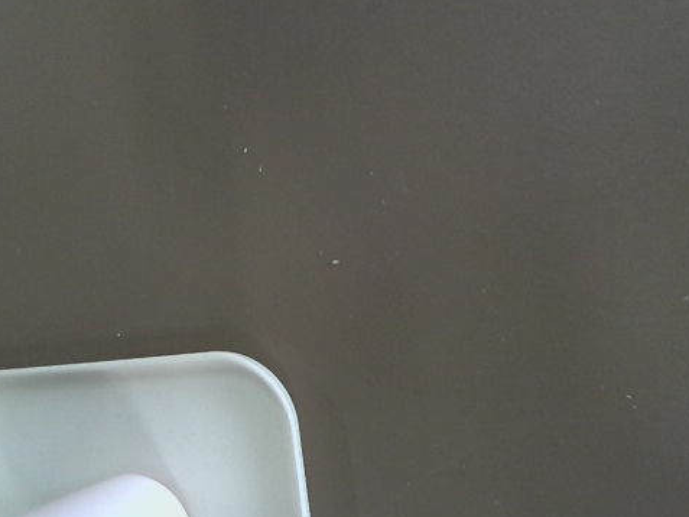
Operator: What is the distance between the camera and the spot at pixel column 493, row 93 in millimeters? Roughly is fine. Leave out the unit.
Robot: 255
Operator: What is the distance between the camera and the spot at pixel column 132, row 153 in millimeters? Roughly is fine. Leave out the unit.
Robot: 299
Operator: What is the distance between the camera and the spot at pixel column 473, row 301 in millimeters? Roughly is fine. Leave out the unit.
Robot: 263
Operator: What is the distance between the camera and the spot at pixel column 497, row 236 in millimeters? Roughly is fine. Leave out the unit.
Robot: 259
